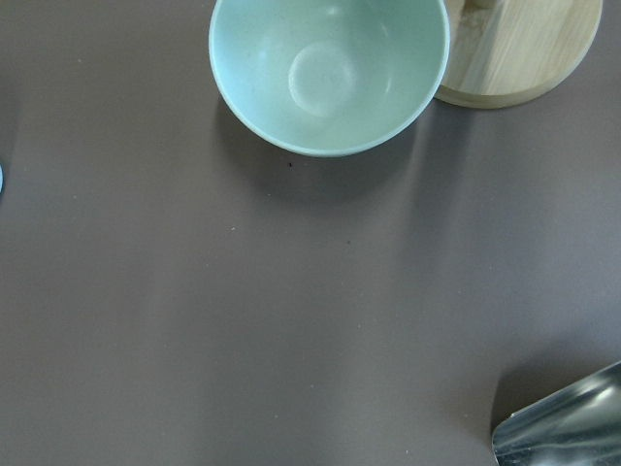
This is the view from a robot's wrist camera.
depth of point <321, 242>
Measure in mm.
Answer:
299 mm.
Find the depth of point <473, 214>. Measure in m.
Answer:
0.294 m.
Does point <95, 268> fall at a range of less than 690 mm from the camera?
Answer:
Yes.
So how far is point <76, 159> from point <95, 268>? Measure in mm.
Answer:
78 mm.
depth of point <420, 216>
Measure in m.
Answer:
0.296 m.
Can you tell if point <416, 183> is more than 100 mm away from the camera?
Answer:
Yes.
